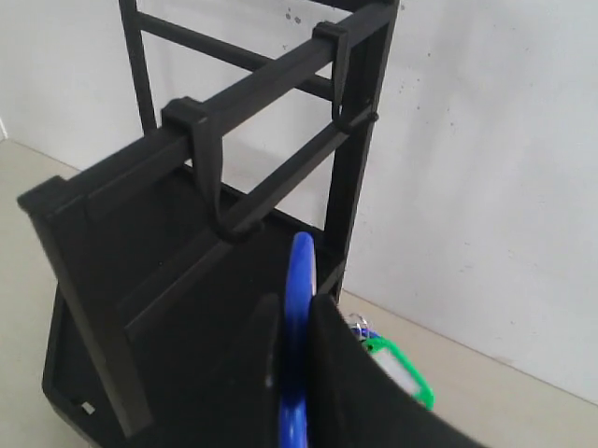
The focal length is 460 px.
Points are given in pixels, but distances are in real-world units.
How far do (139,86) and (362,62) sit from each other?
0.753 feet

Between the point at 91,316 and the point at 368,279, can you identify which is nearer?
the point at 91,316

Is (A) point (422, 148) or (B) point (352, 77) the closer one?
(B) point (352, 77)

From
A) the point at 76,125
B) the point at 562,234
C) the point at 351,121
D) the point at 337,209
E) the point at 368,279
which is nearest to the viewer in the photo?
the point at 351,121

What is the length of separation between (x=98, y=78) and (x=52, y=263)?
0.516 m

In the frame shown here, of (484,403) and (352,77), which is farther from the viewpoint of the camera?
(484,403)

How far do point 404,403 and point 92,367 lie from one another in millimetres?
292

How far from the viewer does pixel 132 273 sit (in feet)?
1.198

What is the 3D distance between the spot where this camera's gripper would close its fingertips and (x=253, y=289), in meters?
0.241

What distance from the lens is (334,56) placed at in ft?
0.685

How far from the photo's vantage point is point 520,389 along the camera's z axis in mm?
507

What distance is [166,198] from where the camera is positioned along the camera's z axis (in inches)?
17.18

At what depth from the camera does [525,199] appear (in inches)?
15.52

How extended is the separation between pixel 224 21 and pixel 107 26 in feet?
0.540

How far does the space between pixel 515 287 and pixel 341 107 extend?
29.2 centimetres

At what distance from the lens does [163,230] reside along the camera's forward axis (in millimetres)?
403

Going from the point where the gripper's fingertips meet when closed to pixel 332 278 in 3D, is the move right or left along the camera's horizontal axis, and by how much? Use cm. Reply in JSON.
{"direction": "right", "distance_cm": 2.8}

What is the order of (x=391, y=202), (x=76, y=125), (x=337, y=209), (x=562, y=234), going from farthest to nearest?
(x=76, y=125) > (x=391, y=202) > (x=562, y=234) > (x=337, y=209)

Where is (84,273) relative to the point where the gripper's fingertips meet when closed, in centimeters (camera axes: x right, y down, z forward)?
(-5.9, -1.3, 0.9)

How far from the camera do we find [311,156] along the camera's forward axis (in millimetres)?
242

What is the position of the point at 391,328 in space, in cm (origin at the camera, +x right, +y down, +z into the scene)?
(11.3, 14.9, 55.9)

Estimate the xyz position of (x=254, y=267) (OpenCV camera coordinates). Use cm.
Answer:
(-3.5, 5.1, 37.4)

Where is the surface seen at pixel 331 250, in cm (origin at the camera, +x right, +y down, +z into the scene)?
(2.8, 3.8, 38.2)

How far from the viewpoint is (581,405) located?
1.629ft

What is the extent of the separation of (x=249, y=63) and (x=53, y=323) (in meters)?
0.229

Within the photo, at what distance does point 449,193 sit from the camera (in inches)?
16.80

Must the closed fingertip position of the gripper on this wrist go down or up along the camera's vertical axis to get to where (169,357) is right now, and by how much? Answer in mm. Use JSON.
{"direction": "down", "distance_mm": 70}
